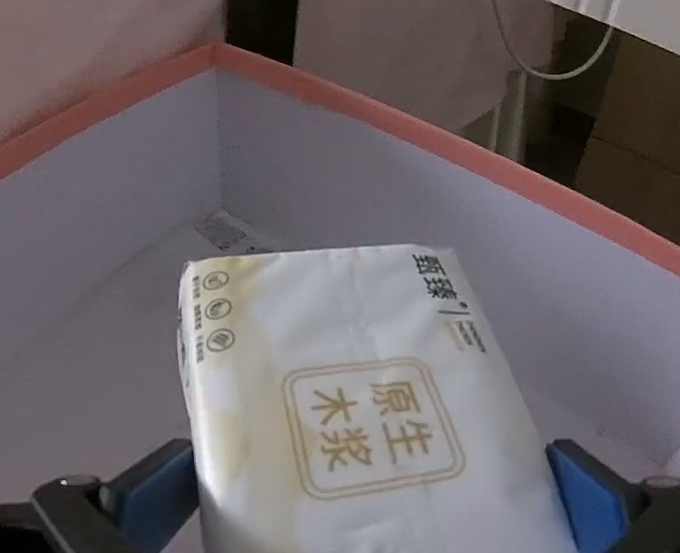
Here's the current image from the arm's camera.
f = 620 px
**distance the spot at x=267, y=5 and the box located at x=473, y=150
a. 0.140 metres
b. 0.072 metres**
a

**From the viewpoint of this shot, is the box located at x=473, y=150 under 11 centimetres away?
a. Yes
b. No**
b

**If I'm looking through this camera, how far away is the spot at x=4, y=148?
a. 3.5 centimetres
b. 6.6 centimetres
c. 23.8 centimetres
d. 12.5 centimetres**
c

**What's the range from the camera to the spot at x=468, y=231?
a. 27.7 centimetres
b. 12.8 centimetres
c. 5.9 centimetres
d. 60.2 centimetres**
a

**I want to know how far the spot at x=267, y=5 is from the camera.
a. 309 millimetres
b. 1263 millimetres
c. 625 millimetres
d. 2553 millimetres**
a

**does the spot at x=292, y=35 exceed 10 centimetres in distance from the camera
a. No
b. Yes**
b

